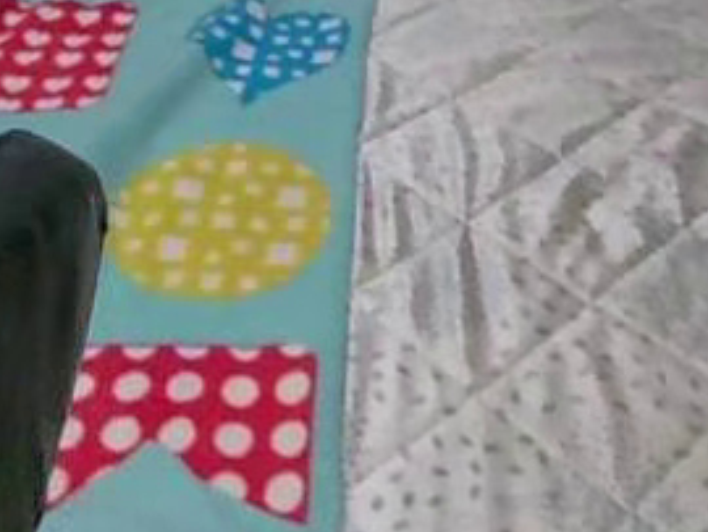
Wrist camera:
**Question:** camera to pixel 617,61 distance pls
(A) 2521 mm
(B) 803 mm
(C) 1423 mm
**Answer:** (B) 803 mm

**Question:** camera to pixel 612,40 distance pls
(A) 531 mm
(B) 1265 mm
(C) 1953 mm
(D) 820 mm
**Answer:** (D) 820 mm

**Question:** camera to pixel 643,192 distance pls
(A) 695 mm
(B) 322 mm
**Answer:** (A) 695 mm

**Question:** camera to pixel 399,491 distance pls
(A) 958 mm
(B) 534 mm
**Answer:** (B) 534 mm

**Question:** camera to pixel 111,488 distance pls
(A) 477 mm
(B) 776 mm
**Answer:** (A) 477 mm

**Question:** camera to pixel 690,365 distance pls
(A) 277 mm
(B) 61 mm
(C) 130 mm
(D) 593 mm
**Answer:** (D) 593 mm

